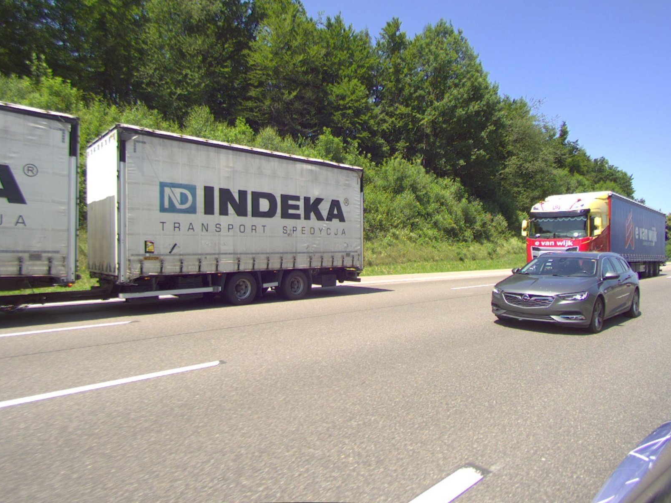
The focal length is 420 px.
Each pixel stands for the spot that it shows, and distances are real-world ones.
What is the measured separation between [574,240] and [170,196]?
1586 centimetres

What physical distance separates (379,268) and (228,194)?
62.0 ft

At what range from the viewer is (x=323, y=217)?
41.3 ft

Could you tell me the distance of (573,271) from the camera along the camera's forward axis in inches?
393

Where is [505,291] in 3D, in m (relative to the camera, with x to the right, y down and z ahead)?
(3.40, 0.78, 8.63)

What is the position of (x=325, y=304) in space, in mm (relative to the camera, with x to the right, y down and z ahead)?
(-274, 1333, 10975)

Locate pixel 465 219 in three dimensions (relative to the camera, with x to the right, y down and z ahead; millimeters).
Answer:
(13230, -3133, 43433)

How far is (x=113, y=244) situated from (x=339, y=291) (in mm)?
7181

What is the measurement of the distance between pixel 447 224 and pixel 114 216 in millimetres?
32501

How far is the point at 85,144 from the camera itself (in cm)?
808

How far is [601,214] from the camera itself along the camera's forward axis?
18.0 metres

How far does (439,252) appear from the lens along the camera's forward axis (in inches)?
1365

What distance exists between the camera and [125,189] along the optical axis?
30.7 feet

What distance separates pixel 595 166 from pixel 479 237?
176 ft

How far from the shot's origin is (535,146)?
5848 cm

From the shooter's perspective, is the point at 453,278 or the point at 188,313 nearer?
the point at 188,313

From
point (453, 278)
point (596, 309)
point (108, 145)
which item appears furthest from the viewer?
point (453, 278)

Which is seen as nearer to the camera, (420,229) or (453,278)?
(453,278)

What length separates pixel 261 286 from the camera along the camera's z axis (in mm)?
11168

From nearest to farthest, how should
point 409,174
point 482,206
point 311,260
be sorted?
point 311,260 → point 409,174 → point 482,206

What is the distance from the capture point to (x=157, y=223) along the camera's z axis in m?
9.12

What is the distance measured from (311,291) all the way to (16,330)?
27.7ft

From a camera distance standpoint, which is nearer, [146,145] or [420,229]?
[146,145]
